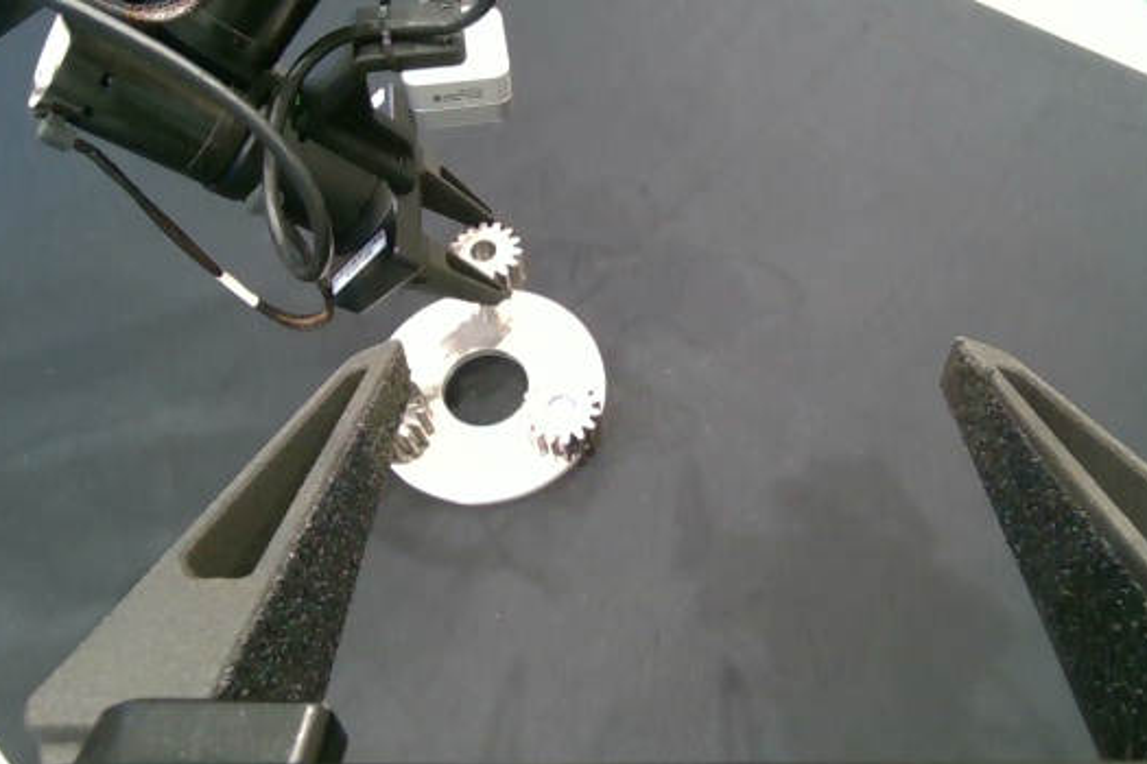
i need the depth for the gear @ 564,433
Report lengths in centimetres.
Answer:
38.0
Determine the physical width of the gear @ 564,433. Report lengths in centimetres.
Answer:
3.7
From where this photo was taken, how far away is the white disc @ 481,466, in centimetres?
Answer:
39.1
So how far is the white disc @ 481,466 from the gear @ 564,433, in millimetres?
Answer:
51
